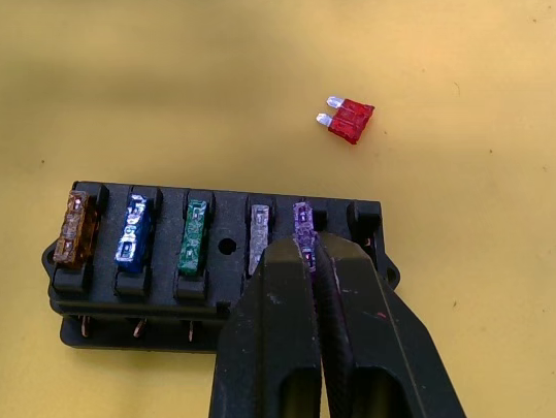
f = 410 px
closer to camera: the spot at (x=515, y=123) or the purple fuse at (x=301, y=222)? the purple fuse at (x=301, y=222)
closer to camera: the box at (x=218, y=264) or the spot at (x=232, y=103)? the box at (x=218, y=264)
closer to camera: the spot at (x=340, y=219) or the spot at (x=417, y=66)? the spot at (x=340, y=219)
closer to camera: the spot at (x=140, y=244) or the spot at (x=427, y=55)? the spot at (x=140, y=244)
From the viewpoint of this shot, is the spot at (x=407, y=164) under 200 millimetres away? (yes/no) yes
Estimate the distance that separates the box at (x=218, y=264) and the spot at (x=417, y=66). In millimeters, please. ~121 millimetres
